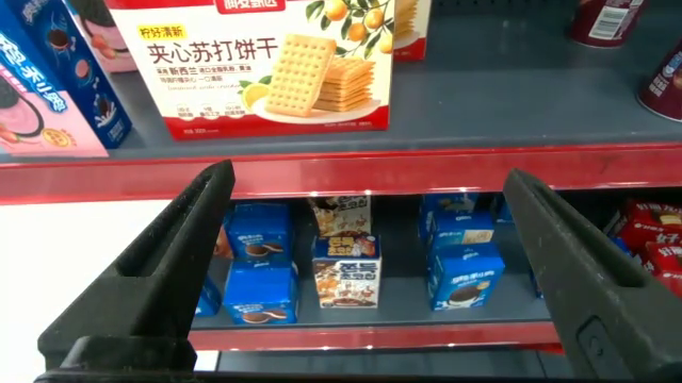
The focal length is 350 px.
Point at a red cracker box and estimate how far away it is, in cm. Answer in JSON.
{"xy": [259, 67], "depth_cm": 27.3}
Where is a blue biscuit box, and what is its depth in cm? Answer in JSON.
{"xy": [467, 267], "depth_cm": 58.5}
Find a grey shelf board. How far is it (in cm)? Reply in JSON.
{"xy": [509, 86], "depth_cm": 36.0}
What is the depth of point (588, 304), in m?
0.082
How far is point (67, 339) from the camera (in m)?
0.066
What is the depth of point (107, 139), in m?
0.311
